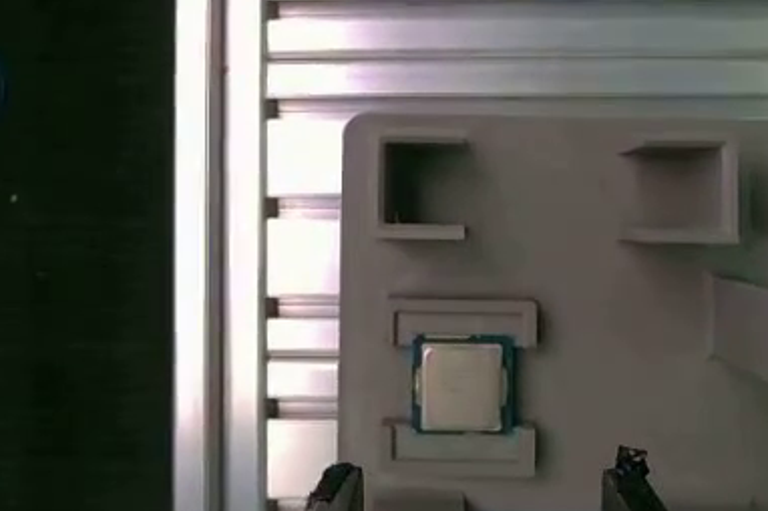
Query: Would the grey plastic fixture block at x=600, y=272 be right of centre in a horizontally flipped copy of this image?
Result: no
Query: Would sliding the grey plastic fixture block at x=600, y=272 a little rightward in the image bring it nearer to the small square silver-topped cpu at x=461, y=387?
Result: no
